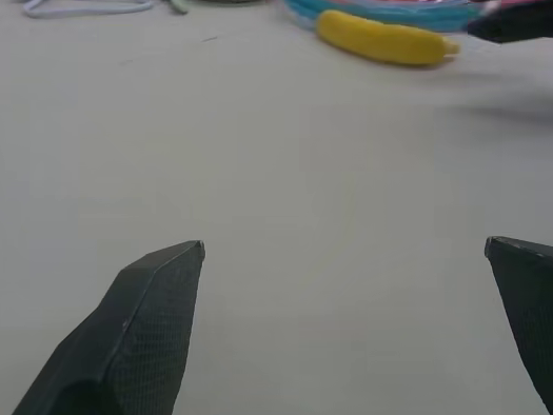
please estimate depth for the spot at column 19, row 0
No need to be exact. Answer: About 21 inches.
please estimate depth for the spot at column 173, row 311
No need to be exact. Answer: About 3 inches.
please estimate depth for the spot at column 357, row 48
No need to be exact. Answer: About 17 inches.
please estimate depth for the spot at column 182, row 7
No need to be exact. Answer: About 21 inches.
please estimate depth for the spot at column 172, row 340
No need to be exact. Answer: About 3 inches.
please estimate depth for the spot at column 174, row 366
No need to be exact. Answer: About 3 inches.
Estimate the distance between the camera and the spot at column 160, row 355. No need to be exact. Answer: About 3 inches.
